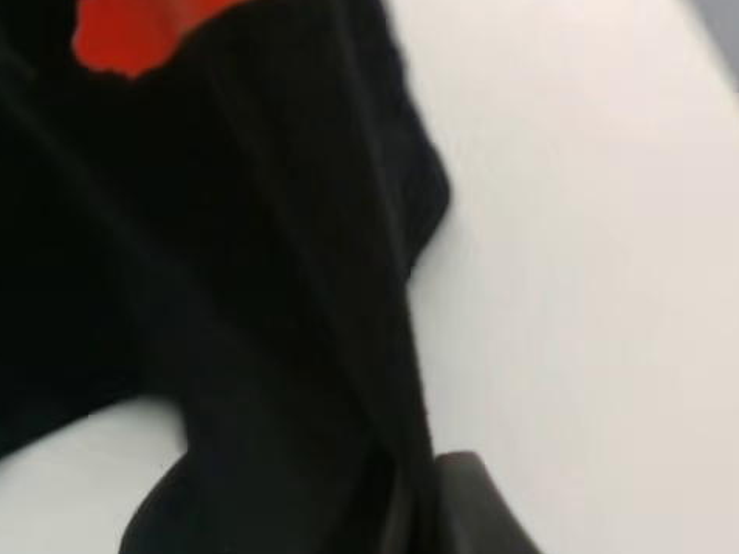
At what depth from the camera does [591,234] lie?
0.440 meters

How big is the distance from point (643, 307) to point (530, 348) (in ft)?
0.243

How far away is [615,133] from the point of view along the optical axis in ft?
1.457

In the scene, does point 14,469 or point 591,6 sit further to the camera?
point 591,6

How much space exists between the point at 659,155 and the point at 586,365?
11.1cm

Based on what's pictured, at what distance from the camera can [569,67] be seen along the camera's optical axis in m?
0.426

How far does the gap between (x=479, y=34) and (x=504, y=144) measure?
0.049 meters

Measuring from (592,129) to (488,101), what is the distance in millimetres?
63

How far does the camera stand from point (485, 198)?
1.330 feet

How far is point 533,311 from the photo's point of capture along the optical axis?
0.424 meters

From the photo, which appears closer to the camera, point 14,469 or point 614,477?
point 14,469

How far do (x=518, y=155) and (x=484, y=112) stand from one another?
27 millimetres

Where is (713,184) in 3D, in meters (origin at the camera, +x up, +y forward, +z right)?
(0.048, 0.482, 0.178)

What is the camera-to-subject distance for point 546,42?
0.418 m

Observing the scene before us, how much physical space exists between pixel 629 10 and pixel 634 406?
192 mm

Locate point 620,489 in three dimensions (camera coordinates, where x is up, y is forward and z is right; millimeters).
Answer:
(-104, 460, 122)

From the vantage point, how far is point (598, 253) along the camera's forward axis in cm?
44.3

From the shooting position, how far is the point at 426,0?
38.1 cm

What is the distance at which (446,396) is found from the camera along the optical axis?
40.0cm

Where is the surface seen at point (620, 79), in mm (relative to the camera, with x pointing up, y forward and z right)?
(94, 443, 120)
